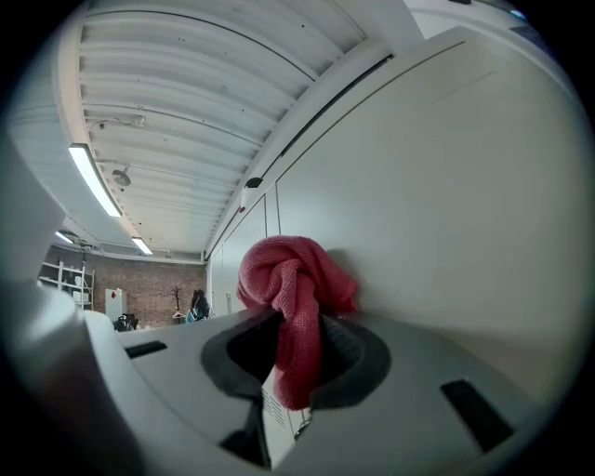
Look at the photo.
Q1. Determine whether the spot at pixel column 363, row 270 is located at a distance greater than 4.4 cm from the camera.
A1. yes

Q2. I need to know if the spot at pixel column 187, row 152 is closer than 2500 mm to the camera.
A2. yes

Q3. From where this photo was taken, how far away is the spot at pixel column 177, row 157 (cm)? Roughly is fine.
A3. 105 cm or so.

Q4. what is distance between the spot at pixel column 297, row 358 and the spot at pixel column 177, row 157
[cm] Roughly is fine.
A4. Around 178 cm, point to point.

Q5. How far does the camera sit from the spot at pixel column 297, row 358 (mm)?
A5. Looks like 75 mm.

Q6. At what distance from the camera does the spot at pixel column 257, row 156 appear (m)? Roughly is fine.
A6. Maybe 1.24 m.

